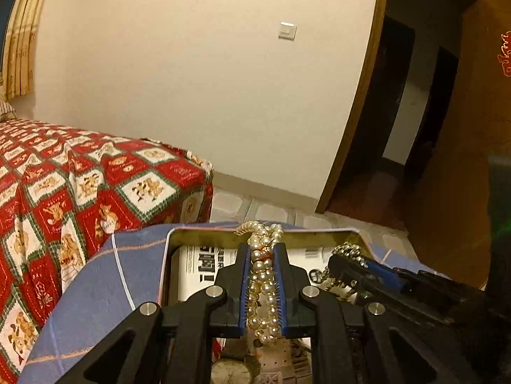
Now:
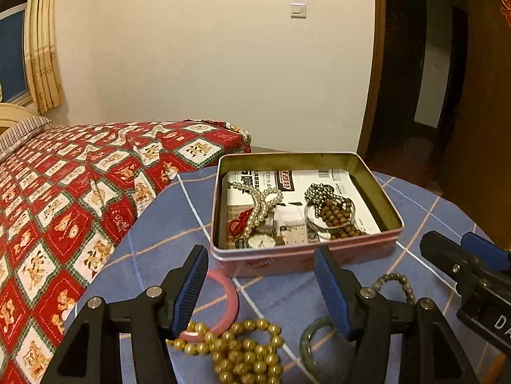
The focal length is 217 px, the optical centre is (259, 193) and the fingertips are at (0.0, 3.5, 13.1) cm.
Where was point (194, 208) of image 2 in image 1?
[131, 297]
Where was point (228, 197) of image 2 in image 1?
[179, 287]
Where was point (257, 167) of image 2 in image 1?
[222, 244]
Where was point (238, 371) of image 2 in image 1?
out of view
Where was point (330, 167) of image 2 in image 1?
[321, 244]
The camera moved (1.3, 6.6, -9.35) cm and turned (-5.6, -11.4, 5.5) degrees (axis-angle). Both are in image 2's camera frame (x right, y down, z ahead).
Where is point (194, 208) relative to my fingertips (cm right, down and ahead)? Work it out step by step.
In image 1: (131, 297)
Lens distortion: too large to triangulate
Depth ≈ 26.8 cm
Right of the camera ≈ -8.3 cm
Down from the camera ≈ 2.0 cm
Offset = (right, down, depth) - fingertips = (-8.3, 2.0, 26.8) - (0.0, 3.5, 13.1) = (-8.3, -1.5, 13.7) cm
Would the fingertips close on that exact spot? no
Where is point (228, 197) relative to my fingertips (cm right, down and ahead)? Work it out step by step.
In image 1: (179, 287)
Lens distortion: too large to triangulate
Depth ≈ 28.4 cm
Right of the camera = (x - centre x) · depth / focal length = (228 - 259) · 28.4 / 217 = -4.1 cm
Down from the camera = (y - centre y) · depth / focal length = (197 - 193) · 28.4 / 217 = 0.5 cm
Offset = (right, down, depth) - fingertips = (-4.1, 0.5, 28.4) - (0.0, 3.5, 13.1) = (-4.1, -3.0, 15.3) cm
Would the fingertips close on that exact spot? no
